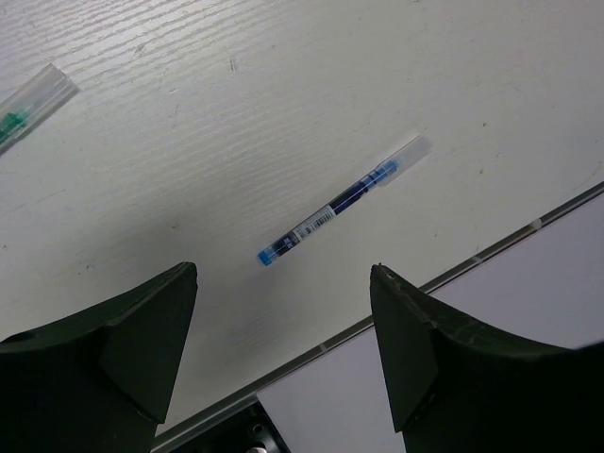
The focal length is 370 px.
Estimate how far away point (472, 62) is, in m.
0.256
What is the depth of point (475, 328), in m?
0.082
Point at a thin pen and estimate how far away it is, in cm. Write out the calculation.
Pixel: (340, 200)
Endpoints: (261, 263), (427, 141)
Span in the image = sqrt((427 - 261)^2 + (263 - 141)^2) = 206 px
Actual span ≈ 14.5 cm
Distance from the camera = focal length * actual span / span in the image = 370 * 14.5 / 206 = 26.0 cm
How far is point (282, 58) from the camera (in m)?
0.216
